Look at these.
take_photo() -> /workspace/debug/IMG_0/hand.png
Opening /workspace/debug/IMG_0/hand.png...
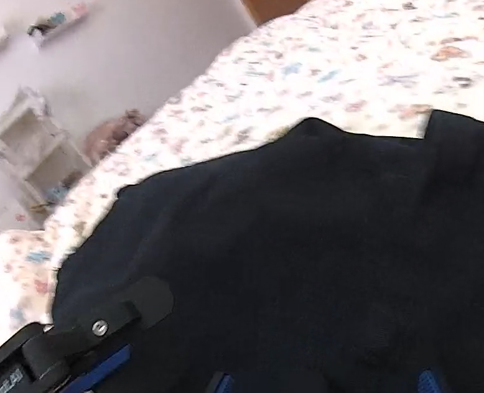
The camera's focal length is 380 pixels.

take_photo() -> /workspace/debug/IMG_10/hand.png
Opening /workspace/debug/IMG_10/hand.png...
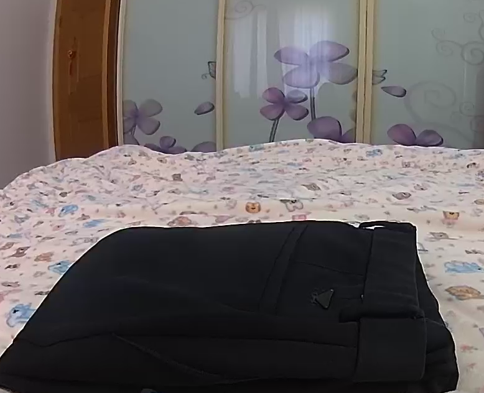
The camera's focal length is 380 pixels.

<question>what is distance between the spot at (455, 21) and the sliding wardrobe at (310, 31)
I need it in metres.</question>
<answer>Measured point to point, the spot at (455, 21) and the sliding wardrobe at (310, 31) are 0.86 m apart.</answer>
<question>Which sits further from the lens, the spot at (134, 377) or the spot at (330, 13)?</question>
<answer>As for the spot at (330, 13) and the spot at (134, 377), the farther away is the spot at (330, 13).</answer>
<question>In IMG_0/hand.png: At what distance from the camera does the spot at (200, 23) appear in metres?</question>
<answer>The depth of the spot at (200, 23) is 2.97 m.</answer>
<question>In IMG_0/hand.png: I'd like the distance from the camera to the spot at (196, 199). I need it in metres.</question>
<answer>From where the picture was taken, the spot at (196, 199) is about 0.32 m away.</answer>
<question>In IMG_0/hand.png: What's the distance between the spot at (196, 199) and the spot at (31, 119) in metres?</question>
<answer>Between the spot at (196, 199) and the spot at (31, 119), the distance is 2.02 m.</answer>
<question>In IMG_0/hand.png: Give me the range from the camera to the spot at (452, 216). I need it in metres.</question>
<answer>The spot at (452, 216) appears at a camera distance of 0.15 m.</answer>
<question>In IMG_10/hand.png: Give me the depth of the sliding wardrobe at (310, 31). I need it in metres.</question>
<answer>Looking through the camera, the sliding wardrobe at (310, 31) is about 2.11 m away.</answer>
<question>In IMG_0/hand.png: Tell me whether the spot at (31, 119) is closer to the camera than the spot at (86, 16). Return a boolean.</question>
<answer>True</answer>
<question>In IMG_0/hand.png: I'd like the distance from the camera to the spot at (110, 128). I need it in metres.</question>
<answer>The distance between the camera and the spot at (110, 128) comes out to 2.24 m.</answer>
